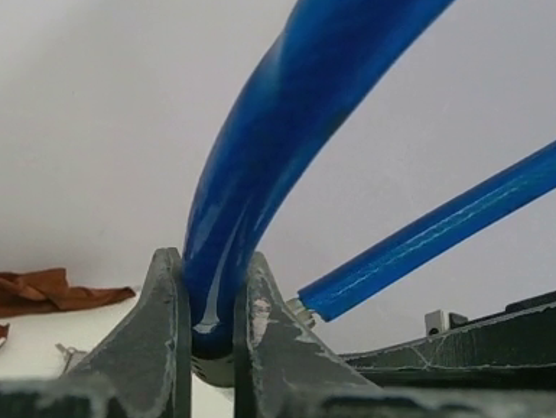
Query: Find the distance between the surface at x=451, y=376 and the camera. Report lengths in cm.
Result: 20.1 cm
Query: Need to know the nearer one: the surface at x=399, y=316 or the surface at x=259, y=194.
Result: the surface at x=259, y=194
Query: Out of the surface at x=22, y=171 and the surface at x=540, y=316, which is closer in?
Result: the surface at x=540, y=316
